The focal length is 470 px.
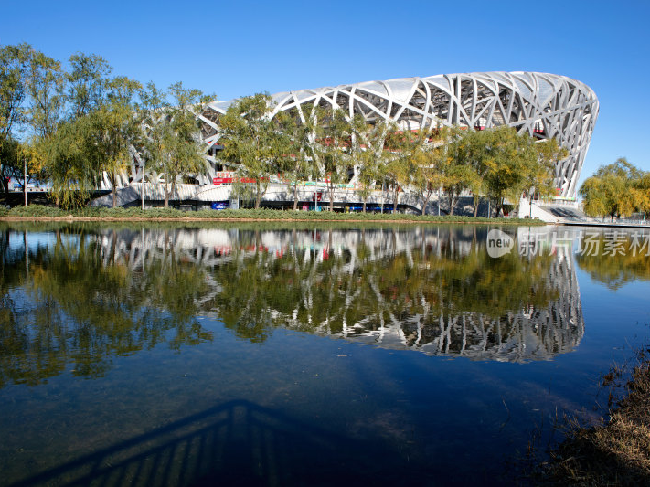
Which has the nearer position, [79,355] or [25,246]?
[79,355]

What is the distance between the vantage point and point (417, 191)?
61.2m

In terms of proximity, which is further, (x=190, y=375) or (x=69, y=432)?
(x=190, y=375)

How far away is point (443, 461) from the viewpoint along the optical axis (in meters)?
3.86

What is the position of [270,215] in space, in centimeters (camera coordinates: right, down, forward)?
(-525, -272, 4549)

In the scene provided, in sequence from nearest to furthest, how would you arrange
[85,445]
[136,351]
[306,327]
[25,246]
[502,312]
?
[85,445] < [136,351] < [306,327] < [502,312] < [25,246]

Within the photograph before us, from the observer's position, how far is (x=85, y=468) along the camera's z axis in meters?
3.63

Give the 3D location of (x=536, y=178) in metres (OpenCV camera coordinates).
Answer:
(24.71, -7.60, 55.60)

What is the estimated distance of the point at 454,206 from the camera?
213ft

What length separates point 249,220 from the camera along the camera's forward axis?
145 ft

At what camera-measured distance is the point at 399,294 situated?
34.6 feet

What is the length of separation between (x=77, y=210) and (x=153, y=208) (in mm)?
6042

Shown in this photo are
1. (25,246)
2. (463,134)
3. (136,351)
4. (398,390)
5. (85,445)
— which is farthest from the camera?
(463,134)

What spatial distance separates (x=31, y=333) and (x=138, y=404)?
335cm

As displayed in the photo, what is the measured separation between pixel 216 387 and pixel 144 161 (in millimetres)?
45283

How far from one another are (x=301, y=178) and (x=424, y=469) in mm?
47033

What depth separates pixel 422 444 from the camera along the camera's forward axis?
411 cm

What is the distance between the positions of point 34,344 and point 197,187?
52.2 meters

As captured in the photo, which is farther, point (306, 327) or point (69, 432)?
point (306, 327)

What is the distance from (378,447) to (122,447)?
214cm

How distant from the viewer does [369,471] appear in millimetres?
3677

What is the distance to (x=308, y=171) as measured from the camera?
161ft

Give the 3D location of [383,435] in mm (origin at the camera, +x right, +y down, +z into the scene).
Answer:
(525, 1720, 4256)
